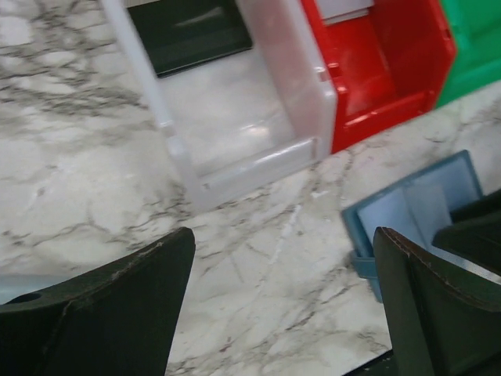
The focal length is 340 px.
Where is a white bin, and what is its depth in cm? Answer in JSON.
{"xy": [248, 132], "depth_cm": 29.8}
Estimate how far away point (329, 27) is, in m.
0.322
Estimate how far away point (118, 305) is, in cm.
8.5
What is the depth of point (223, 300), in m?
0.290
